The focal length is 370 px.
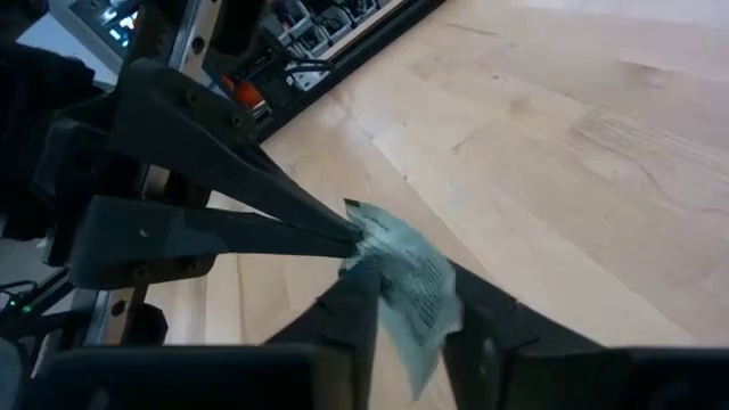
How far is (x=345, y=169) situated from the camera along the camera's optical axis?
1.301 feet

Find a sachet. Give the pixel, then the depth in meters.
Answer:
[408,279], 0.097 meters

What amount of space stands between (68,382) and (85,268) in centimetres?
9.0

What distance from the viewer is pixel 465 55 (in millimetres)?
419

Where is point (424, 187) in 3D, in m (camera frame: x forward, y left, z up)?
(0.311, -0.049, 0.016)

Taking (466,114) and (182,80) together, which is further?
(466,114)

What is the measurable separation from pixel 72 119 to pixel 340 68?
1.589ft

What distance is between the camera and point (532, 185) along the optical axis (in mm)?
253

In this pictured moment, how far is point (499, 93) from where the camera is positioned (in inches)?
13.29

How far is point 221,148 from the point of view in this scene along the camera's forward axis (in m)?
0.113

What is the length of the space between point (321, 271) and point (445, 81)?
0.813 feet

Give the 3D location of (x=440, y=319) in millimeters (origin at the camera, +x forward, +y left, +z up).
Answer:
(89, -18, -27)

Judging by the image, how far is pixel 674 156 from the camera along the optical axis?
21.3 centimetres

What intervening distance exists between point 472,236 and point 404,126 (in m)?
0.173

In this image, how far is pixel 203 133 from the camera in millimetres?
112

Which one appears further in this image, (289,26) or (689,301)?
(289,26)

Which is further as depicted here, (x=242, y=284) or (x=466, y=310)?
(x=242, y=284)

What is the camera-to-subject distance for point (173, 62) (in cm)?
13.0
